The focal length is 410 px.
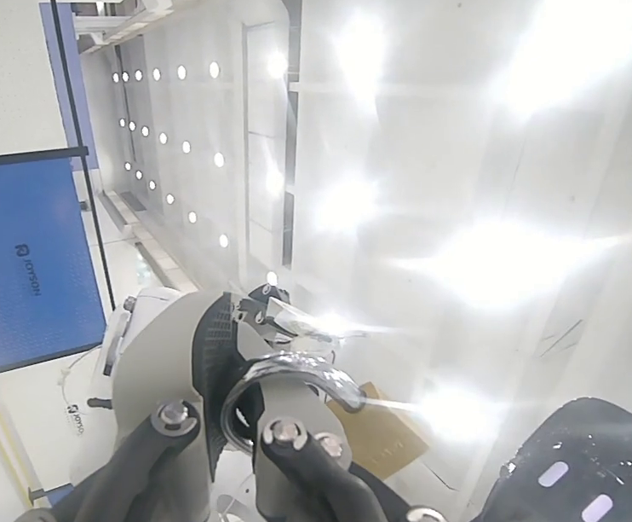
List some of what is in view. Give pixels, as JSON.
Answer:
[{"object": "steel shackle", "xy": [301, 374]}]

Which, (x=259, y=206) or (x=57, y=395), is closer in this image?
(x=57, y=395)

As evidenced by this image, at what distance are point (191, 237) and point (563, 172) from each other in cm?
780.8

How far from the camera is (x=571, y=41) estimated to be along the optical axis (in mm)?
4974

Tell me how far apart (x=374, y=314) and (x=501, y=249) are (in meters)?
2.334

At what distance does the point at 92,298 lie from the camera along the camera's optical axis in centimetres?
288.4

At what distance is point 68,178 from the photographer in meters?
2.572

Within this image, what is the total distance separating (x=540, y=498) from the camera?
46.3 cm

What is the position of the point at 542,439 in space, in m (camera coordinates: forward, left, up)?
(0.511, -0.278, -0.217)

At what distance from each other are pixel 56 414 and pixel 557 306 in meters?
5.755

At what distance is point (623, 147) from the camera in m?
4.827

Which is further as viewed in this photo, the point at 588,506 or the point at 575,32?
the point at 575,32

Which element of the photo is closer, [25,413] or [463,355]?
[25,413]

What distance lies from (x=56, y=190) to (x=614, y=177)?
5.435m

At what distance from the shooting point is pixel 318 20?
757.6cm

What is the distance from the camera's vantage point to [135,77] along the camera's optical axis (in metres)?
10.720

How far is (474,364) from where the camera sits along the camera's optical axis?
6227mm

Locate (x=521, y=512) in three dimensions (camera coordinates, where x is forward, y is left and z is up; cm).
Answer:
(46.4, -24.1, -28.8)
